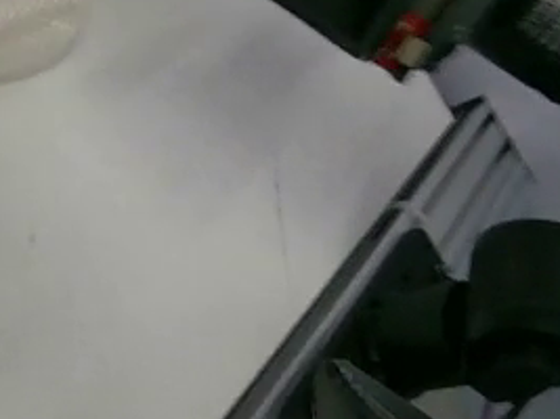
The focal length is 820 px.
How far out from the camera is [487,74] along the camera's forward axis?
738 millimetres

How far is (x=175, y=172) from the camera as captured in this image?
457 mm

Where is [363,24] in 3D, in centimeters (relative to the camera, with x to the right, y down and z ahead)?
(2.7, -6.1, 28.7)

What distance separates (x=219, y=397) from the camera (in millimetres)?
435

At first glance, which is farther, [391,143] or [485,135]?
[485,135]

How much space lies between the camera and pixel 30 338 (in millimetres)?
361

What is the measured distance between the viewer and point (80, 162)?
0.410 m

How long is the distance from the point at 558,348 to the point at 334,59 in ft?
0.887

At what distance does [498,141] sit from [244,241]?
0.341 m

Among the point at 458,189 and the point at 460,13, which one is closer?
the point at 460,13

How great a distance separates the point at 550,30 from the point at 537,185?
509 mm

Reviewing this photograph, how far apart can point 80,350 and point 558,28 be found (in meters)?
0.240

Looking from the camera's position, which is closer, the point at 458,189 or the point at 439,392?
the point at 439,392

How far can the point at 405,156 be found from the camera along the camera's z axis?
63.8 cm

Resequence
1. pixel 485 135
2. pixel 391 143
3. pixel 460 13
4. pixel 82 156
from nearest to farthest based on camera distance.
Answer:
pixel 460 13, pixel 82 156, pixel 391 143, pixel 485 135

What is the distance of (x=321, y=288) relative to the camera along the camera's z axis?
0.523m

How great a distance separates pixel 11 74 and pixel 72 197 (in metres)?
0.067

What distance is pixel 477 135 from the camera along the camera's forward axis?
0.722 m

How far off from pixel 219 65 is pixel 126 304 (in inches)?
6.85

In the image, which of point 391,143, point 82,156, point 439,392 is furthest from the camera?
point 391,143

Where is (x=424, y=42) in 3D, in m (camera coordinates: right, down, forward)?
(0.045, -0.053, 0.278)

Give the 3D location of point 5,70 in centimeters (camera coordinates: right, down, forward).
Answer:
(-13.4, -6.8, 39.1)

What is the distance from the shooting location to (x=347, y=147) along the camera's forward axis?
1.918ft
